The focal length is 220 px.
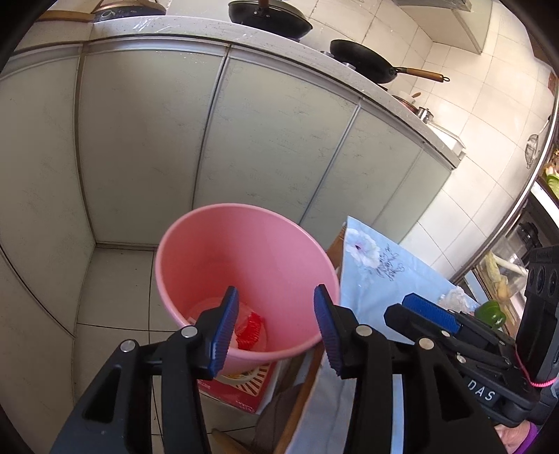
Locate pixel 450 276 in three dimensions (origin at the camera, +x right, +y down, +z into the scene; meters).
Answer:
(0.914, 0.207, 0.856)

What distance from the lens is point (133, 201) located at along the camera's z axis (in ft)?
1.768

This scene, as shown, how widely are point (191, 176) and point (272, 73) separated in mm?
348

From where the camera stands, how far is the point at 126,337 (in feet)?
1.563

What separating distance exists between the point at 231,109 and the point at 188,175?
0.217 meters

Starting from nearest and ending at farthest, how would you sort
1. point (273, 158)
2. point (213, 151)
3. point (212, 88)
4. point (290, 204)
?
point (212, 88) → point (213, 151) → point (273, 158) → point (290, 204)

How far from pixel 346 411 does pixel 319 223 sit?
2.412 ft

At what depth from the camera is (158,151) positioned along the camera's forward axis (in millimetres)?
466

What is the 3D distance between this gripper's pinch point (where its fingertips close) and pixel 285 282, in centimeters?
22.9

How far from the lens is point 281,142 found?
55.7 centimetres

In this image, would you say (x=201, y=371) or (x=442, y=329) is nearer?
(x=201, y=371)

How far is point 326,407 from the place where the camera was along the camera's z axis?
14.8 cm

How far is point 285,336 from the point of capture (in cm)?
32.5

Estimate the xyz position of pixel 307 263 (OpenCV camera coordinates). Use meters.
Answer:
(0.044, 0.039, 0.316)

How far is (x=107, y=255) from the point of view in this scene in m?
0.620

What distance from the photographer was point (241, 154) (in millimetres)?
553

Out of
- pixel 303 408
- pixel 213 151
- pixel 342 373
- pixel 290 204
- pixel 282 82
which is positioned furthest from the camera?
pixel 290 204

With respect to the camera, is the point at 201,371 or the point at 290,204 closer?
the point at 201,371

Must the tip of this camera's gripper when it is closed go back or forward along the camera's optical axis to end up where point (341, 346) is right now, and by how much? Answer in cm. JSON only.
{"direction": "back", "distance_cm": 6.0}

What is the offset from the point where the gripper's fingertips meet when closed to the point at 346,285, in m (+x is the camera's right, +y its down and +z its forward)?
(0.092, 0.030, 0.144)

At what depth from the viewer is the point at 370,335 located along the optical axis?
0.073 meters

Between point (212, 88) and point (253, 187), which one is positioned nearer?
point (212, 88)

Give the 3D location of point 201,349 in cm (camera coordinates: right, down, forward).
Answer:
(-2.9, 4.3, 7.1)

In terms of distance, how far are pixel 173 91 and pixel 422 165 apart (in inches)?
37.76

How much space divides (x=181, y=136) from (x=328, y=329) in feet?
1.781

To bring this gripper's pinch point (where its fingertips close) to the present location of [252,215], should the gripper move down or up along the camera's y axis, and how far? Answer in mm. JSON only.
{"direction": "up", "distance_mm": 66}

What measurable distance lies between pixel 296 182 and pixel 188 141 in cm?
35.4
